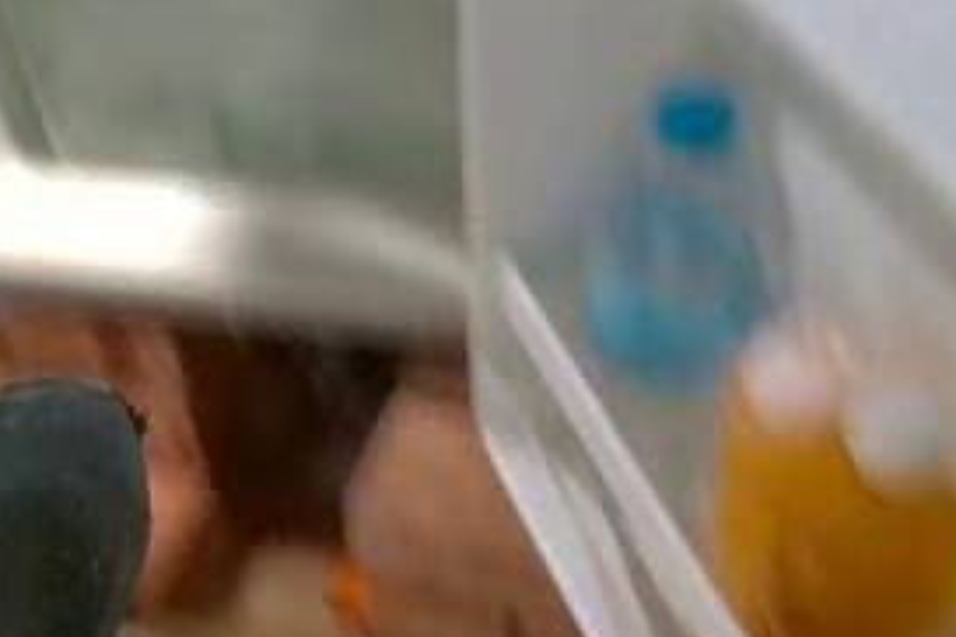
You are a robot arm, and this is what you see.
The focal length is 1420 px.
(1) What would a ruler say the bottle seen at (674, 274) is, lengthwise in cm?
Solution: It comes to about 11.7 cm.
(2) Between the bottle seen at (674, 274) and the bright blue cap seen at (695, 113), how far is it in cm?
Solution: About 6.4 cm, straight-line.
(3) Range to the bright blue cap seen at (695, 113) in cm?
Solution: 49.1 cm, roughly.
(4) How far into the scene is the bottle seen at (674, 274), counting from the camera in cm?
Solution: I'd say 52.6 cm.
